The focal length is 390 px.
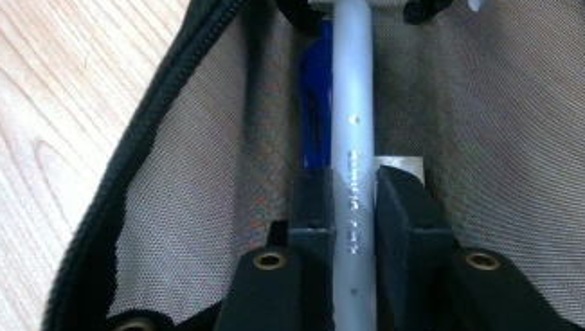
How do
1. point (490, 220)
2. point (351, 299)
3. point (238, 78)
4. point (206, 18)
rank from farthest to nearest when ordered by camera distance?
point (238, 78) > point (490, 220) > point (351, 299) > point (206, 18)

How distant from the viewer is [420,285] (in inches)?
2.90

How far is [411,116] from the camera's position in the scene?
13.5 centimetres

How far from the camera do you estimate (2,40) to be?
158 mm

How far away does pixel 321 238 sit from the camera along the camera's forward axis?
75 mm

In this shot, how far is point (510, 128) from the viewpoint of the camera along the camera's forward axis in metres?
0.131

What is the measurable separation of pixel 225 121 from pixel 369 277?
0.256ft

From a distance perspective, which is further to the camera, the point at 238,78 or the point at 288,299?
the point at 238,78

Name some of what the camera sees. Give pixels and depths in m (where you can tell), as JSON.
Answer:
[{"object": "grey pen", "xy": [353, 148], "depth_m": 0.101}, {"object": "blue pen", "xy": [315, 103], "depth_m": 0.125}, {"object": "open mesh-lined pouch", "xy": [517, 103]}]

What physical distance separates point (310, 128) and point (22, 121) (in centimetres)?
10.6

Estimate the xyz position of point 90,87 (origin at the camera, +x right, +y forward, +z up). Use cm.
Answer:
(-7.4, 14.9, 2.9)

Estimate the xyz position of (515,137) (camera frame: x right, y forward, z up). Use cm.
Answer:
(7.7, 13.0, 1.0)

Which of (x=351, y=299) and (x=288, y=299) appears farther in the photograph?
(x=351, y=299)

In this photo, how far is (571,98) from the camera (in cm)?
13.2

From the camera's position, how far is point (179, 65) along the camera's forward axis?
5.4cm

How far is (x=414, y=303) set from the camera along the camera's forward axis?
74 millimetres

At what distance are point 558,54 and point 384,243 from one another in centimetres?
10.6
